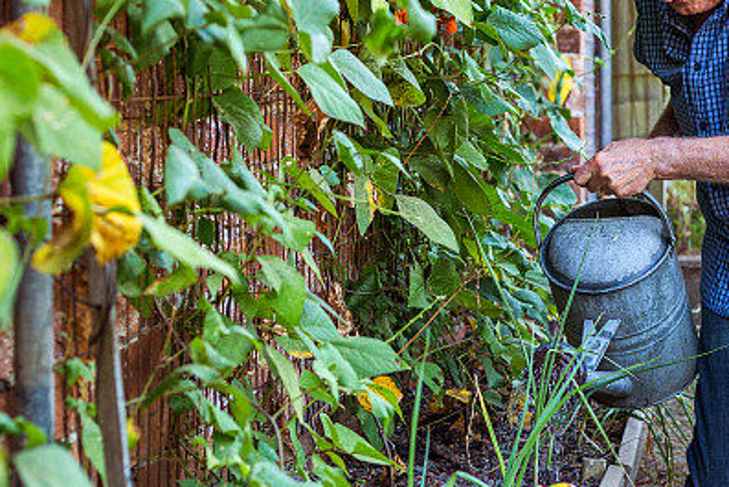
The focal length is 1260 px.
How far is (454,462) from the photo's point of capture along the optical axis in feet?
7.82

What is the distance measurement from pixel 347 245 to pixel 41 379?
50.2 inches

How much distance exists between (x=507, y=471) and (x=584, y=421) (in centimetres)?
84

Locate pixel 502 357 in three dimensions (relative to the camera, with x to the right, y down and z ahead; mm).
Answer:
(279, 230, 2560)

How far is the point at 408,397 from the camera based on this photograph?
2.55 m

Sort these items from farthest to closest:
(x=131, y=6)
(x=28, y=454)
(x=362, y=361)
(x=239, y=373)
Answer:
(x=239, y=373) → (x=362, y=361) → (x=131, y=6) → (x=28, y=454)

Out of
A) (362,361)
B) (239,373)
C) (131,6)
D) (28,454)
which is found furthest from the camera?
(239,373)

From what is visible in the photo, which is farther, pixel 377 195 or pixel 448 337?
pixel 448 337

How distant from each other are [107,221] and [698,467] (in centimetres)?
185

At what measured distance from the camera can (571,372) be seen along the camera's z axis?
6.67 ft

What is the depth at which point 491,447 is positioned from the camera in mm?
2522

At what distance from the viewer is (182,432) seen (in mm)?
1667

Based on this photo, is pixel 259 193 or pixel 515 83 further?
pixel 515 83

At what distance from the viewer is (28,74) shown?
749 mm

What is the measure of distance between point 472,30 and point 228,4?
117 cm

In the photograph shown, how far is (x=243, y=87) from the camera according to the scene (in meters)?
1.77

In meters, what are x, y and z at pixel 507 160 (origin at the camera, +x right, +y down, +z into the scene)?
(0.27, -0.15, 2.35)

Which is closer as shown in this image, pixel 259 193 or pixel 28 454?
pixel 28 454

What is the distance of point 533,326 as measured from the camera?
8.26ft

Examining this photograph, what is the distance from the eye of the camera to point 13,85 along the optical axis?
75 cm

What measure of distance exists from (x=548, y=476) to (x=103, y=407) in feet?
4.21

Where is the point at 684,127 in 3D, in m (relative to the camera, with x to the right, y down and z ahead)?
(0.66, -0.24, 2.59)

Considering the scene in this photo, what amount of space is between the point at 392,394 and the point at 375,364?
24 cm
